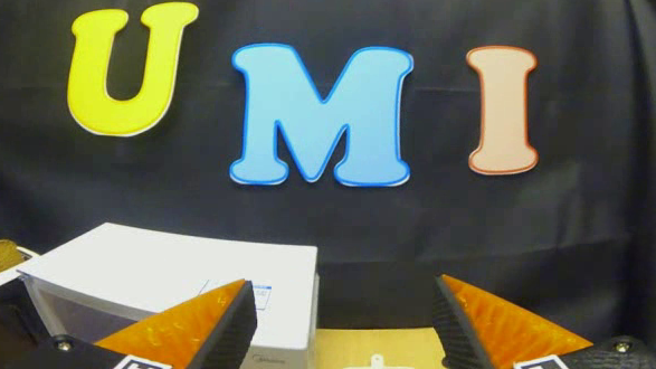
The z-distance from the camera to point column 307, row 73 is 25.7 in.
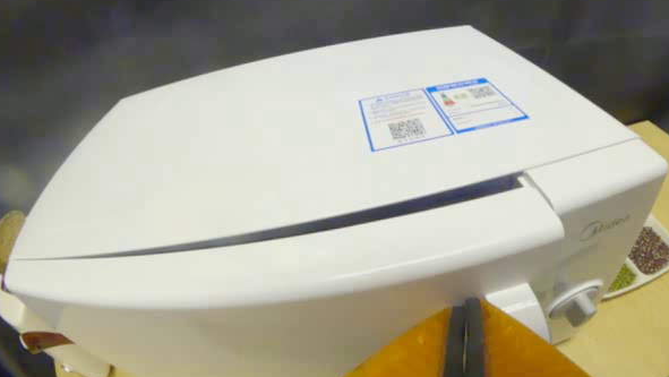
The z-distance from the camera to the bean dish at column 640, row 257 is 12.6 in.
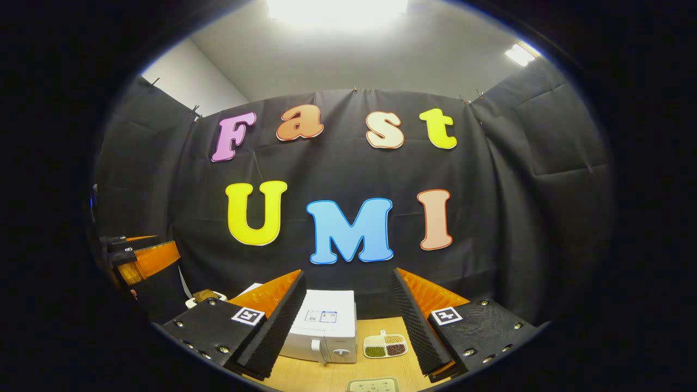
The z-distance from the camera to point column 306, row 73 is 58.9 in.
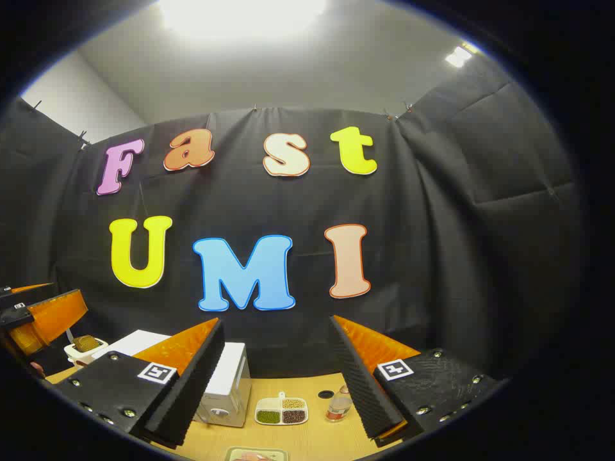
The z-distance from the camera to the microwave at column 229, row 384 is 12.1 in.
